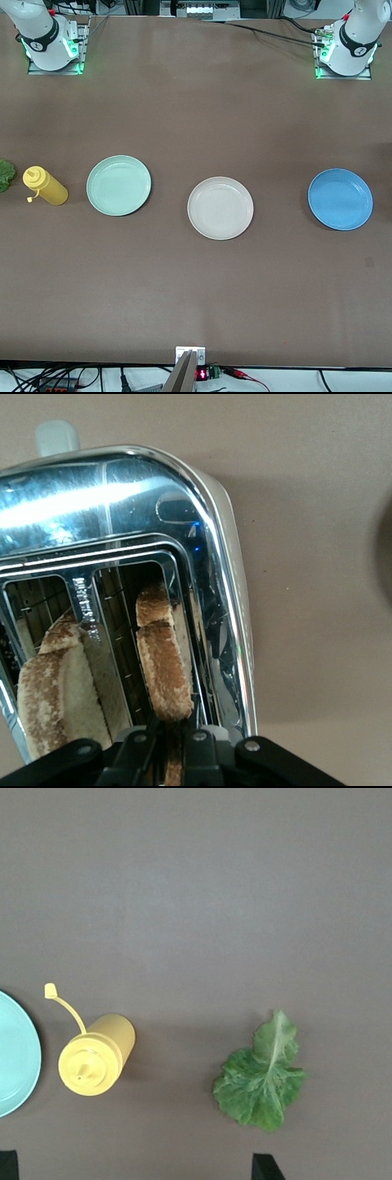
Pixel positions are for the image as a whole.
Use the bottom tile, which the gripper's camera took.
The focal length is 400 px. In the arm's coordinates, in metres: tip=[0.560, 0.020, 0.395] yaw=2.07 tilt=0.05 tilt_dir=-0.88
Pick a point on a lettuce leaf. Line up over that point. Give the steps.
Lettuce leaf: pixel (260, 1079)
Spot straight below the gripper: (168, 1025)
Error right in the picture ≈ 0.127 m
Error up in the picture ≈ -0.072 m
Picture right, in the arm's axes = (cos(yaw), sin(yaw)) = (cos(2.07), sin(2.07)) = (-0.479, 0.878)
Picture up, in the arm's axes = (-sin(yaw), cos(yaw)) = (-0.878, -0.479)
Move = error right × picture right + error up × picture up = 0.127 × (-0.479, 0.878) + (-0.072) × (-0.878, -0.479) = (0.002, 0.146) m
New position = tip + move = (0.560, 0.020) + (0.002, 0.146) = (0.562, 0.166) m
Length of the move = √(0.002² + 0.146²) = 0.146 m
Lined up before moving (within 0.02 m)? 0.146 ≥ 0.02, so no
